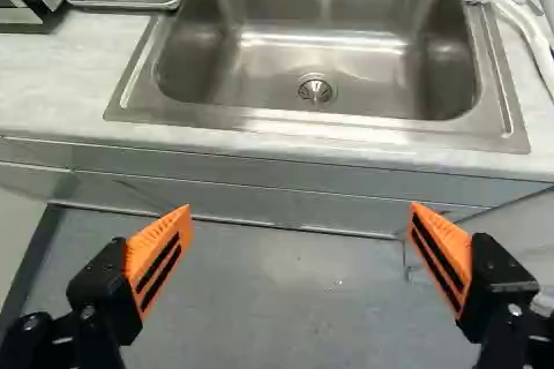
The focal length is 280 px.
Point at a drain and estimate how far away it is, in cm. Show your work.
Pixel: (314, 90)
Endpoints: (302, 83), (332, 98)
Size in the image = sqrt((332 - 302)^2 + (98 - 83)^2) = 34 px
Actual size ≈ 8.7 cm
Distance = focal length * actual size / size in the image = 280 * 8.7 / 34 = 71.6 cm
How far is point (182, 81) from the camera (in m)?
0.548
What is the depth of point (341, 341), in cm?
101.0
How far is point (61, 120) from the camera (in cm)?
43.3
